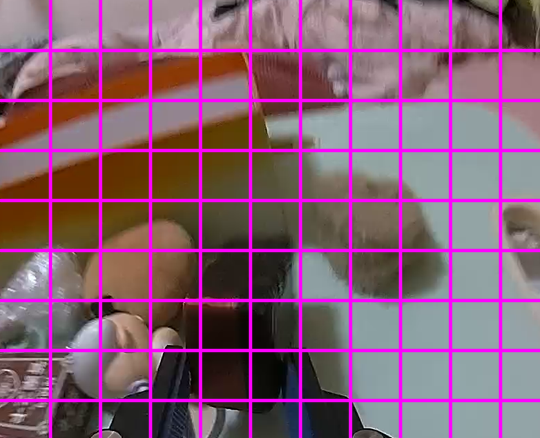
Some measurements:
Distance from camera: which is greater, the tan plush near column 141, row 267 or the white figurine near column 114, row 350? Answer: The tan plush.
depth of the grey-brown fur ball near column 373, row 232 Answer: 0.156 m.
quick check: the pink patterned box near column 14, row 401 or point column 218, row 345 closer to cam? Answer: Point column 218, row 345.
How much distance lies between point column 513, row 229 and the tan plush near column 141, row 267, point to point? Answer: 0.173 m.
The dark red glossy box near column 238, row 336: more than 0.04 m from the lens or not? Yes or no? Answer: Yes.
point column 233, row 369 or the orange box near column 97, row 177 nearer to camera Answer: Point column 233, row 369.
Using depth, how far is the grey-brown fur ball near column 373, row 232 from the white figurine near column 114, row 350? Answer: 0.103 m.
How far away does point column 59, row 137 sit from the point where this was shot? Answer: 0.305 m.
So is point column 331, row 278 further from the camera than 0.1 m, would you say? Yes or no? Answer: Yes.
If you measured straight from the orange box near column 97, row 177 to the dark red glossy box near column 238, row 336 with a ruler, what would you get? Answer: 0.115 m.
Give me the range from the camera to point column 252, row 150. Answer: 0.174 m.
